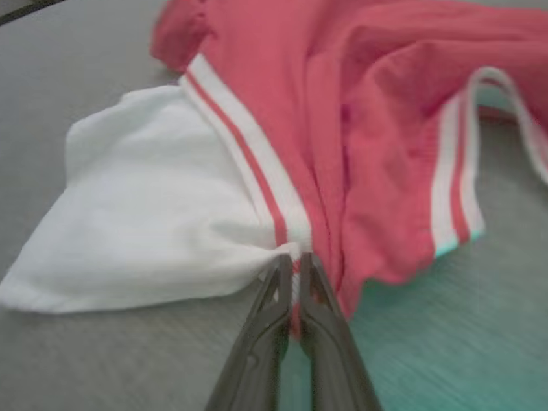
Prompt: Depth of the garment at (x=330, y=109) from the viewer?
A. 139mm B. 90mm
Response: A.

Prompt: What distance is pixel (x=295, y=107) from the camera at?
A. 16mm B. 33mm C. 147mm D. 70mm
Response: C.

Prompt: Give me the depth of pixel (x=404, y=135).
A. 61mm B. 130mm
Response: B.

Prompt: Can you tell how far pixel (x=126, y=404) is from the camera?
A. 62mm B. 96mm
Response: B.

